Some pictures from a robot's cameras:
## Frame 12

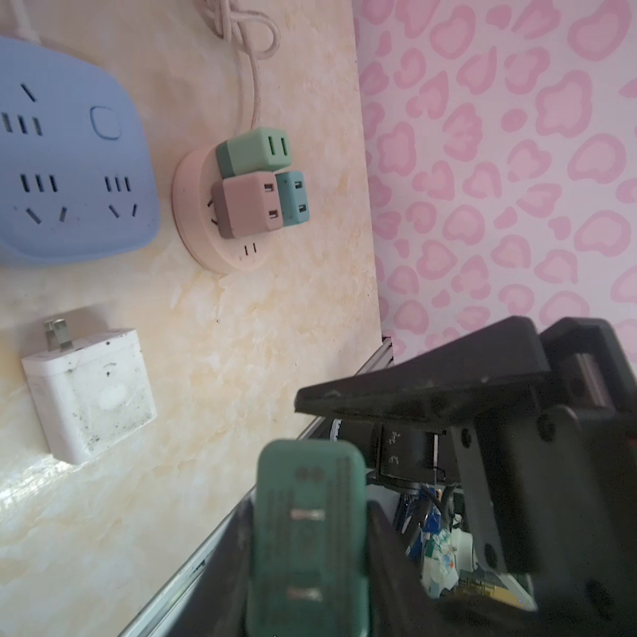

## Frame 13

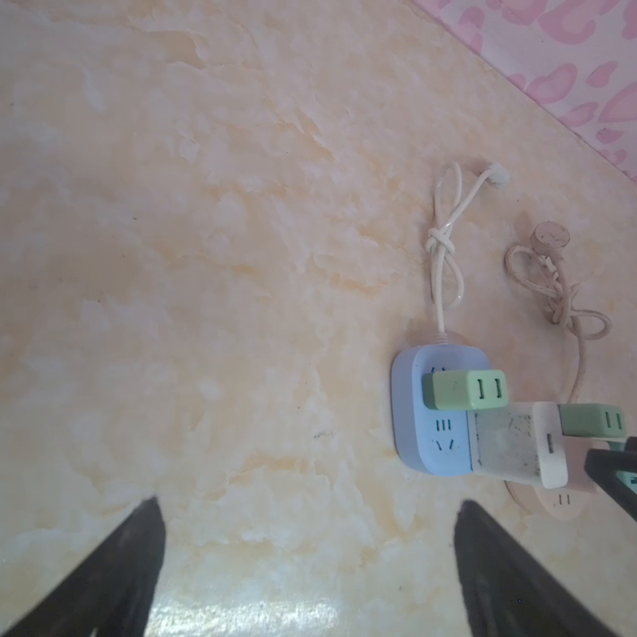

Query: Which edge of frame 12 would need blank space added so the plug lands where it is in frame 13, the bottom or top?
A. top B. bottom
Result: A
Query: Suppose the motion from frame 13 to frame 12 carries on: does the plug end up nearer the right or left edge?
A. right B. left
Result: B
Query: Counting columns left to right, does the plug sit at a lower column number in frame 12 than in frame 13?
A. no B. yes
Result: B
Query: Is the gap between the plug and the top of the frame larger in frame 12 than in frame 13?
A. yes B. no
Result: B
